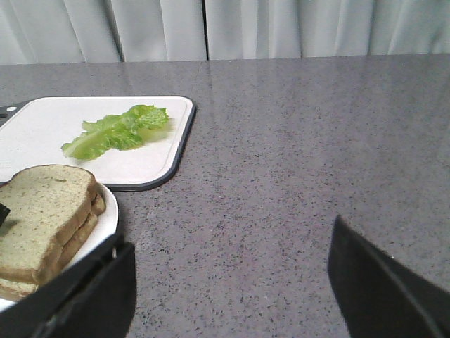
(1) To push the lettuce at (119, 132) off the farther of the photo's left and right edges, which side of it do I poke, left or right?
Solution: left
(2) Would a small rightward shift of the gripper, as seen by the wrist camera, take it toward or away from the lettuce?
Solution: away from
